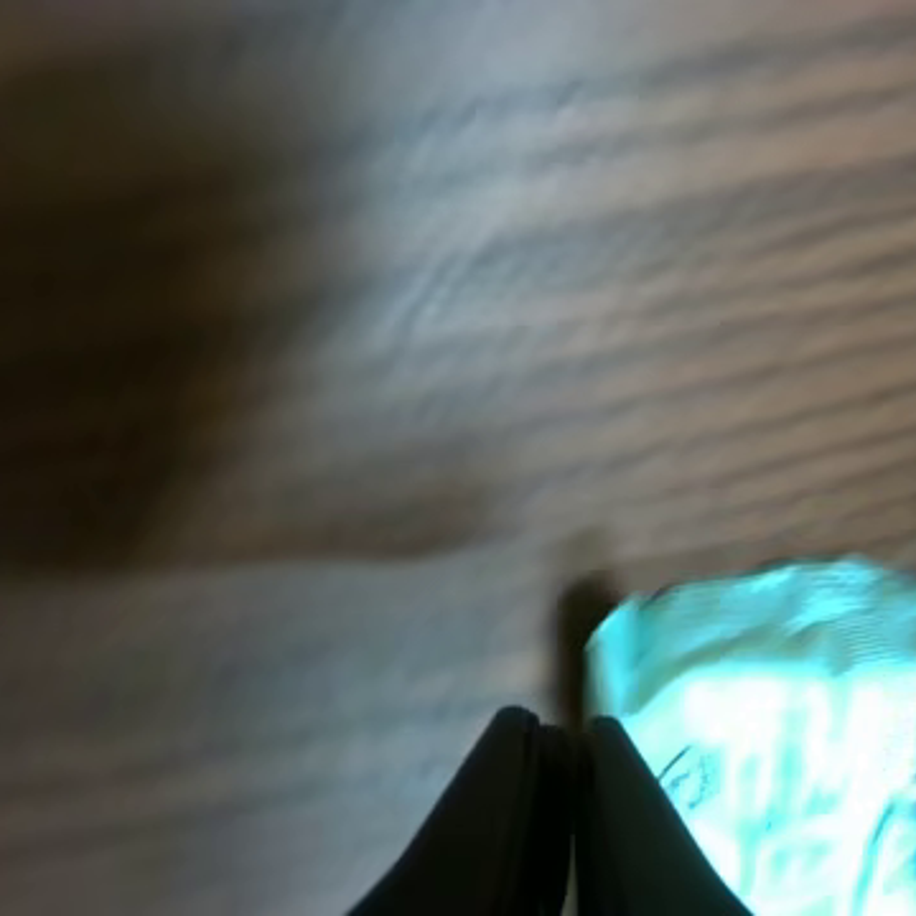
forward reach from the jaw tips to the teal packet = 3.2 centimetres
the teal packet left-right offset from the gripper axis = Right by 4.3 centimetres
